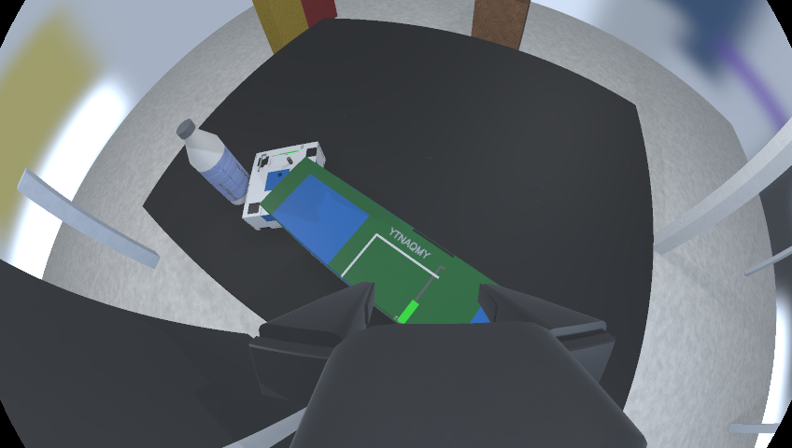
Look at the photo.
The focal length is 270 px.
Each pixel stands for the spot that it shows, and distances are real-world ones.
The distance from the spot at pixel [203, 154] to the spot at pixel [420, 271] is 35.6 cm.
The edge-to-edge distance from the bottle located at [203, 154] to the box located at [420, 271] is 18.1 cm.
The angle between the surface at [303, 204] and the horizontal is 0°.
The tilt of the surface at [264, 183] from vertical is 90°.
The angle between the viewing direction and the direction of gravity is 25°.
